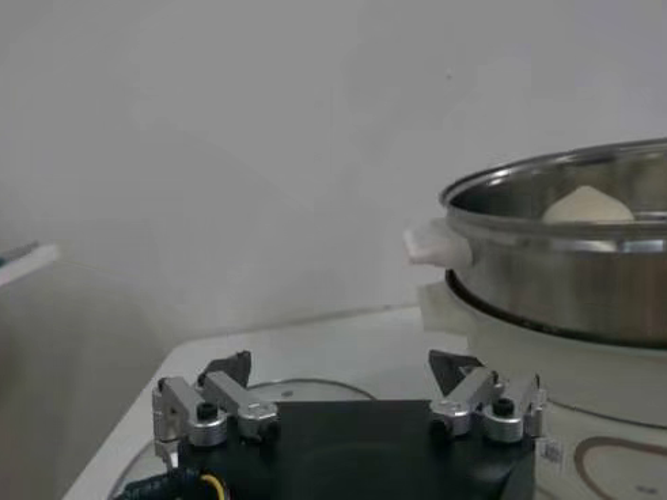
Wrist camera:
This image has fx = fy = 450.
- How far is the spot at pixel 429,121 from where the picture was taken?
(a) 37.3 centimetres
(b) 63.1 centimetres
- (b)
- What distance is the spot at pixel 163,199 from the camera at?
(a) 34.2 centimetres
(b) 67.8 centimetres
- (b)
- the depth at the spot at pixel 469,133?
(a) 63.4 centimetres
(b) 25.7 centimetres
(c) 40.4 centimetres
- (a)
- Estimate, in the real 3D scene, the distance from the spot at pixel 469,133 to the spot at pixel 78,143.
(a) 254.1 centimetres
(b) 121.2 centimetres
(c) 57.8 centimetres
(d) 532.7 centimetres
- (c)
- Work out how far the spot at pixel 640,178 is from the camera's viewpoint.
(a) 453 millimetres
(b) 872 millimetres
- (a)
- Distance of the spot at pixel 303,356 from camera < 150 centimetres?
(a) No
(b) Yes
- (b)
